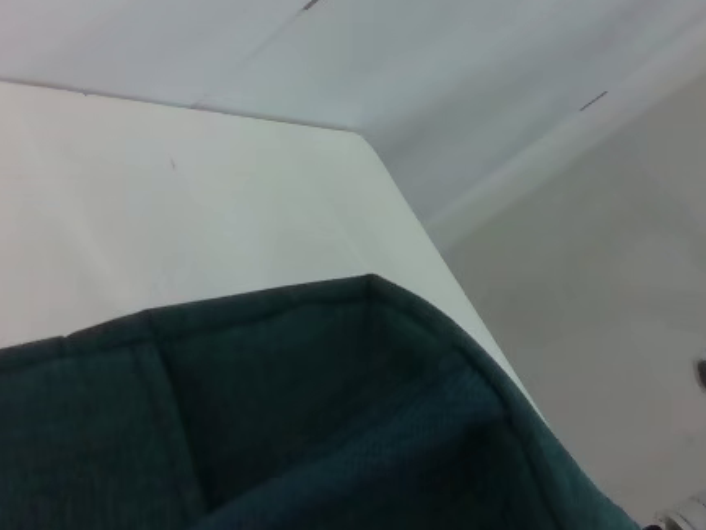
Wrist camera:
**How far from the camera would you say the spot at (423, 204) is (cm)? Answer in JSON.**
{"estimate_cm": 126.4}

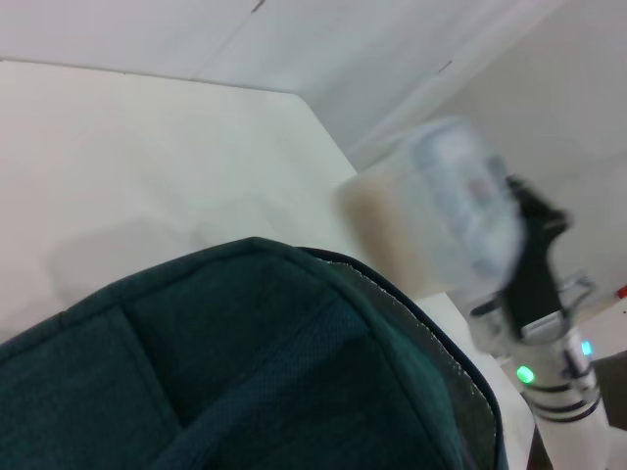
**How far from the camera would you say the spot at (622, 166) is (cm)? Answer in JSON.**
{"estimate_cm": 140.2}

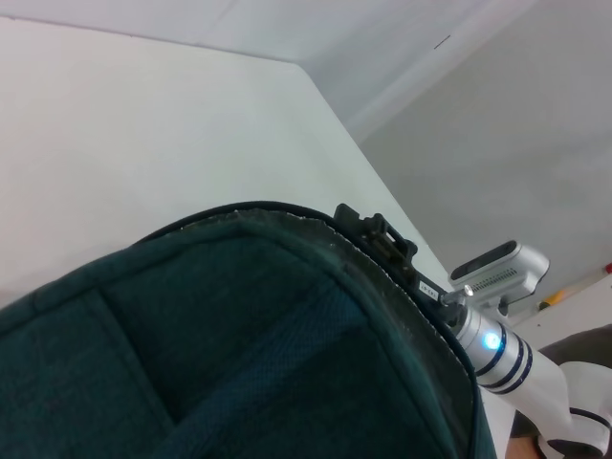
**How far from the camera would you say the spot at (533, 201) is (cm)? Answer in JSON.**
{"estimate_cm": 151.6}

